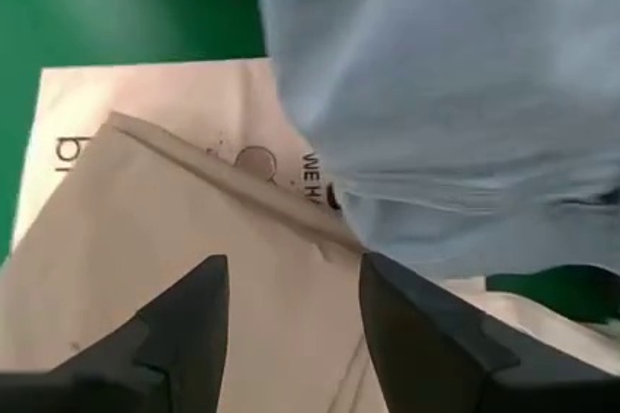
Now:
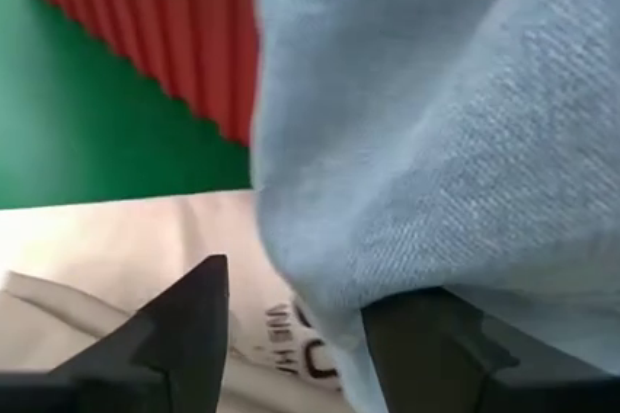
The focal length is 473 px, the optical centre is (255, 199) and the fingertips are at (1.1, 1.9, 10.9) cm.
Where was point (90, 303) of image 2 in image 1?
[169, 136]
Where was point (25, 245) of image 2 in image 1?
[125, 92]
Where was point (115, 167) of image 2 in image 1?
[194, 31]
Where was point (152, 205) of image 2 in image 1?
[220, 67]
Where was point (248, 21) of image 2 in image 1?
out of view
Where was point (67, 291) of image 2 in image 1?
[154, 128]
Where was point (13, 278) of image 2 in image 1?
[115, 116]
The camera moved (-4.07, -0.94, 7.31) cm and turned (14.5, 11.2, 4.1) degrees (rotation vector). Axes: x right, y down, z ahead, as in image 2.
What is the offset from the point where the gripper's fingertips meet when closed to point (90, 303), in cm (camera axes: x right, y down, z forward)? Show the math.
In image 1: (169, 136)
Lens distortion: small
With the camera's turn undone = (169, 136) rotated by (-14.5, -11.2, -4.1) degrees = (68, 267)
Shift in y = 267 − 303 = -36 px
Pixels from centre = 267 − 199 = 68 px
Depth = (focal length × move down − pixels from centre × move ahead) / shift = (473 × (-0.94) − 68 × 7.31) / (-36) = (-444.62 − 497.08) / (-36) = -941.7 / (-36) = 26.2 cm
Right of the camera = (x − centre x) × depth / focal length = (90 − 255) × 26.2 / 473 = -9.1 cm
Down from the camera = (y − centre y) × depth / focal length = (303 − 199) × 26.2 / 473 = 5.8 cm
From the fingertips = (right, down, depth) − fingertips = (-9.1, 5.8, 26.2) − (1.1, 1.9, 10.9) = (-10.2, 3.9, 15.3) cm
Between the fingers? no
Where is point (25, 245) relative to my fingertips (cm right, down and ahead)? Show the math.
In image 1: (125, 92)
Lens distortion: small
With the camera's turn undone = (125, 92) rotated by (-14.5, -11.2, -4.1) degrees = (19, 224)
Shift in y = 224 − 245 = -21 px
Pixels from centre = 224 − 199 = 25 px
Depth = (focal length × move down − pixels from centre × move ahead) / shift = (473 × (-0.94) − 25 × 7.31) / (-21) = (-444.62 − 182.75) / (-21) = -627.37 / (-21) = 29.9 cm
Right of the camera ≈ -14.7 cm
Down from the camera ≈ 2.9 cm
From the fingertips = (right, down, depth) − fingertips = (-14.7, 2.9, 29.9) − (1.1, 1.9, 10.9) = (-15.8, 1.0, 19.0) cm
Between the fingers? no
